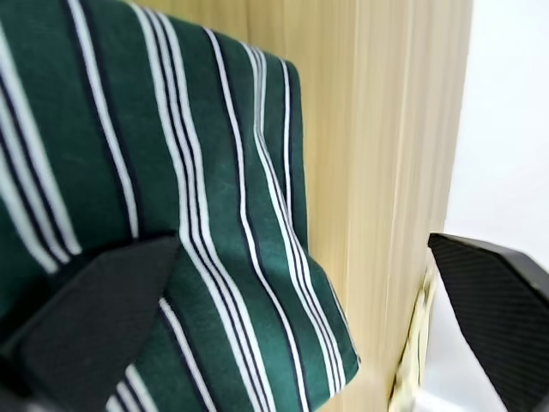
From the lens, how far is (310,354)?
0.410 feet

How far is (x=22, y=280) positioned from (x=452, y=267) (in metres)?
0.114

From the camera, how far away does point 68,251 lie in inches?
2.72

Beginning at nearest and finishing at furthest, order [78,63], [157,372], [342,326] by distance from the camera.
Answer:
[78,63] < [157,372] < [342,326]

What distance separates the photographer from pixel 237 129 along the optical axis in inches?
3.93

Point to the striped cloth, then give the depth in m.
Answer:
(172, 172), 0.086 m

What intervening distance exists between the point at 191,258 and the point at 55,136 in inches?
2.02

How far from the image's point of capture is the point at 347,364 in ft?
0.483

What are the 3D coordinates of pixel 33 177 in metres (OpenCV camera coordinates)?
(-0.058, -0.011, 0.062)

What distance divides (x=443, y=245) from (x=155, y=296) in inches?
3.36

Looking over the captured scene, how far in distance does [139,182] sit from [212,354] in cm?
6.5

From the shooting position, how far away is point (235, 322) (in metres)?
0.099

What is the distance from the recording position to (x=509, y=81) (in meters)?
0.485

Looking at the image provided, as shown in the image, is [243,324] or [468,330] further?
[243,324]

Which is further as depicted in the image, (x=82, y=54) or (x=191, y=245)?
(x=191, y=245)

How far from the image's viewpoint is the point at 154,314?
69 mm

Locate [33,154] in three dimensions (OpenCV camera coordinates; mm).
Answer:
(-58, -16, 61)

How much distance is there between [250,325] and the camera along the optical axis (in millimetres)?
103
